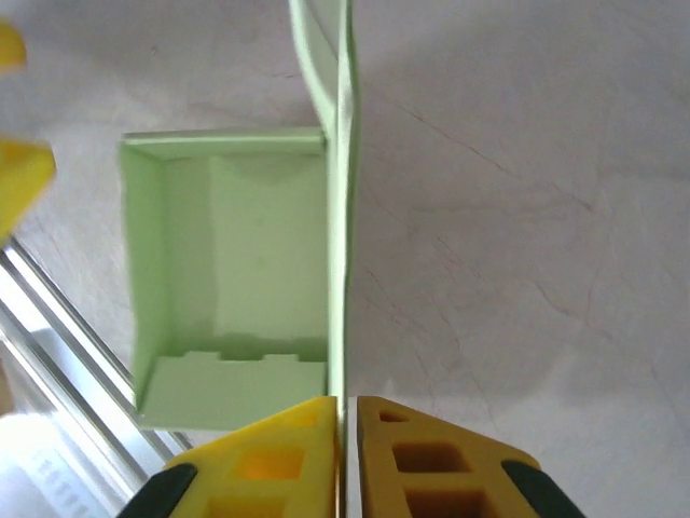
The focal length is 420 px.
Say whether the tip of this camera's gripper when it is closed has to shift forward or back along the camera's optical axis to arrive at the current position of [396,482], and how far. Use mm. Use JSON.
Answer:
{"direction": "back", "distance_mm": 34}

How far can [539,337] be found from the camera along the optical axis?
0.222m

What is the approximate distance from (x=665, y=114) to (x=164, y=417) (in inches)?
11.37

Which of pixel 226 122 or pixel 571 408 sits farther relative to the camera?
pixel 226 122

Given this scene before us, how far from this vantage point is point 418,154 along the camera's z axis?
0.749 ft

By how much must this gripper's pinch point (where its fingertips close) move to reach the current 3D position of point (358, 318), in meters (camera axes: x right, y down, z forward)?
(0.009, -0.001, 0.154)

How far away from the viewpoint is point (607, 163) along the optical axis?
8.07 inches

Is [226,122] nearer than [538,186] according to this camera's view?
No

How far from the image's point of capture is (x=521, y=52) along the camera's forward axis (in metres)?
0.210

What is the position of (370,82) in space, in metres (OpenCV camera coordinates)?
(0.017, -0.097, 0.231)

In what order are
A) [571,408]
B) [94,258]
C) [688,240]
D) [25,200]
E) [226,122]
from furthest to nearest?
[94,258]
[226,122]
[571,408]
[688,240]
[25,200]

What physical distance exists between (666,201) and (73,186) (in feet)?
1.157

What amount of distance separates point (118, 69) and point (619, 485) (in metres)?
0.380

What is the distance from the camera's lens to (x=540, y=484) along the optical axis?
5.8 centimetres

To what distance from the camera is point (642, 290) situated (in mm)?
207

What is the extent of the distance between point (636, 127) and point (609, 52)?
38 millimetres

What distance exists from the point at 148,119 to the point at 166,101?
1.7 cm

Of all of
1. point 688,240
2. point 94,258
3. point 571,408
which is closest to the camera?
point 688,240

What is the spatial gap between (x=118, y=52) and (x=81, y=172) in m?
0.083

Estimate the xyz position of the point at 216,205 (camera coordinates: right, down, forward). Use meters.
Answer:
(-0.073, -0.033, 0.251)

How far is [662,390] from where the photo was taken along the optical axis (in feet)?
0.687

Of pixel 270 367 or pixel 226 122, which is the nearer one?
pixel 270 367

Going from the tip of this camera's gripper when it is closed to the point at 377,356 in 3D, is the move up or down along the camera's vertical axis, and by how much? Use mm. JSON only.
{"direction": "down", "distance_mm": 21}

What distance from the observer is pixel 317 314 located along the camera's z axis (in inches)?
9.86

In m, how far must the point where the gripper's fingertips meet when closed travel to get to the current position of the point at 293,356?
0.148

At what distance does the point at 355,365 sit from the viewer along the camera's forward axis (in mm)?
251

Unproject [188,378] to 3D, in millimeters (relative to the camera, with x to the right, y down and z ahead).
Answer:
(-84, 65, 233)
